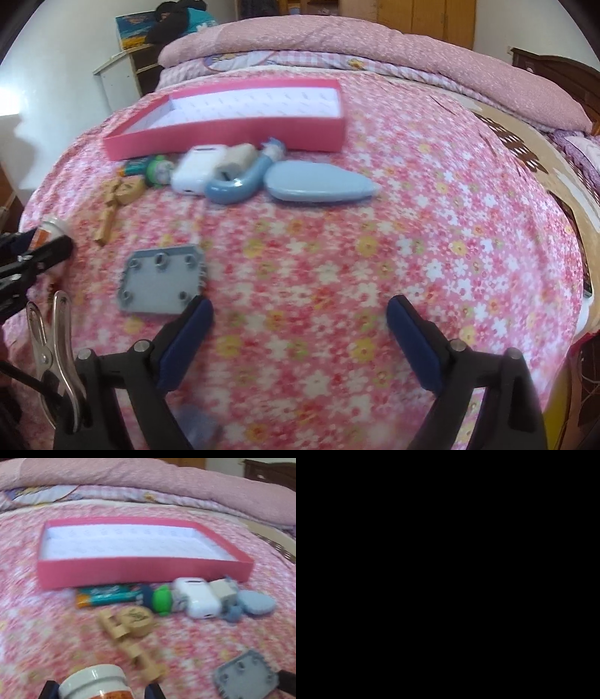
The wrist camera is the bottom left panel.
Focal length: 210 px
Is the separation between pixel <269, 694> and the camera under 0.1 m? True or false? False
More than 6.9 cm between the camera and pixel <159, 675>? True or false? True
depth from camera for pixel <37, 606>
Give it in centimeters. 18.5 cm
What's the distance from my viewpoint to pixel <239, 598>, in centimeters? 23.8 cm
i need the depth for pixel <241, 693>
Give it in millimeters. 146 mm
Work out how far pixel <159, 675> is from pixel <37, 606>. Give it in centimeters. 13.2 cm
